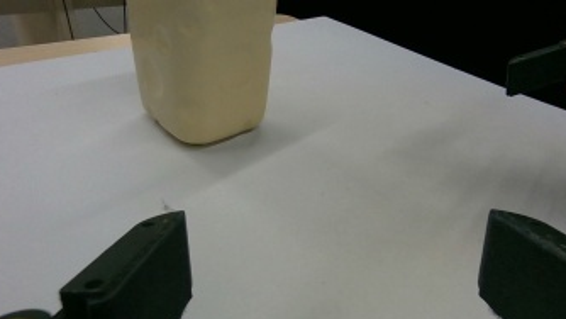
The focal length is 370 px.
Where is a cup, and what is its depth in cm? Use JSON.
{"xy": [202, 65], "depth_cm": 23.8}
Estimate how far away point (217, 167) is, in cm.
27.4
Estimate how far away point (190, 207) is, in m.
0.238
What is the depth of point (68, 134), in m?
0.275
